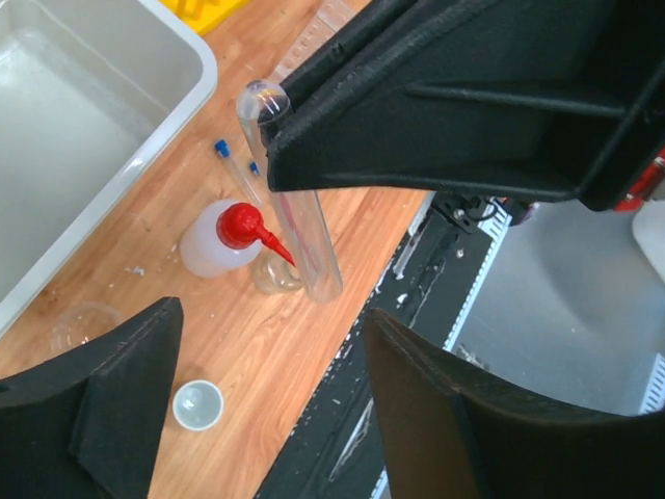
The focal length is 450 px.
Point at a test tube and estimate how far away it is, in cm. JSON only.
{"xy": [262, 103], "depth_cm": 10.1}
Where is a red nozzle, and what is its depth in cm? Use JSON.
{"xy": [240, 229], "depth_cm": 33.0}
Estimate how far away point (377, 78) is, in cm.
9.3
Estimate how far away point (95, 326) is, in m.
0.42
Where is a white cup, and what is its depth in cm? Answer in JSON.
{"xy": [197, 402], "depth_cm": 41.6}
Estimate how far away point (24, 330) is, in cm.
39.9
